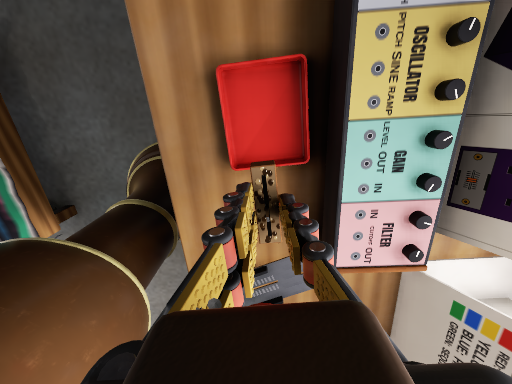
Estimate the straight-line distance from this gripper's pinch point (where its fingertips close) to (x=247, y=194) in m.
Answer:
0.025

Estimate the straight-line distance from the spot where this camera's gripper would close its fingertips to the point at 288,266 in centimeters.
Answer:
21.6

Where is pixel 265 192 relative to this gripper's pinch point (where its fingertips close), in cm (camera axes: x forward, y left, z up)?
(0.8, 0.1, 1.7)

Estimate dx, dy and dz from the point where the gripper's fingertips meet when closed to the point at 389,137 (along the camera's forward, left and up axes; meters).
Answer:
(0.057, -0.128, 0.074)

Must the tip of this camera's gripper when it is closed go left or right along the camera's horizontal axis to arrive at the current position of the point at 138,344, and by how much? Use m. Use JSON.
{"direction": "left", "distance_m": 0.038}

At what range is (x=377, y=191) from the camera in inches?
9.64

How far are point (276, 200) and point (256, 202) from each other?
16 millimetres

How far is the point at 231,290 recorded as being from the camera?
0.351 ft

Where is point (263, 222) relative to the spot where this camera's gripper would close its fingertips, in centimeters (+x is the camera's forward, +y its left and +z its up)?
(1.7, 0.2, -0.8)

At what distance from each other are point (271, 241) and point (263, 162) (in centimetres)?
6.9

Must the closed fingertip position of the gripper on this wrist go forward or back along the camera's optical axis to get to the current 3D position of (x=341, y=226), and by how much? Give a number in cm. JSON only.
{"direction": "forward", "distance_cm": 9.3}

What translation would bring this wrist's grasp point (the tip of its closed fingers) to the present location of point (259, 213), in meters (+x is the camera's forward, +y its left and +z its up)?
(0.014, 0.006, 0.000)

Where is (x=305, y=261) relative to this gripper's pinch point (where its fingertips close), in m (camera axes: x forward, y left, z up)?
(-0.064, -0.015, -0.015)

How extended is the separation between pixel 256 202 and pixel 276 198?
1.7cm

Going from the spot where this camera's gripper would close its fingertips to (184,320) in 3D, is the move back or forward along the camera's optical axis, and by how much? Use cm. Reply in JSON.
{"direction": "back", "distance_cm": 13.8}

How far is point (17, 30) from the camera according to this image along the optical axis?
1003 mm

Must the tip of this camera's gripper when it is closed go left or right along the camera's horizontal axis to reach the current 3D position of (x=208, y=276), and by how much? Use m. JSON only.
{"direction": "left", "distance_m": 0.026}

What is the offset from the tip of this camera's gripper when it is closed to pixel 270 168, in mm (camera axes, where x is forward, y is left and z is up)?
(1, -2, 36)

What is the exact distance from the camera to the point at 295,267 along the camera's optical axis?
4.46 inches

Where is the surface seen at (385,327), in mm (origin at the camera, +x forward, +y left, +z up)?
(398, -236, -247)
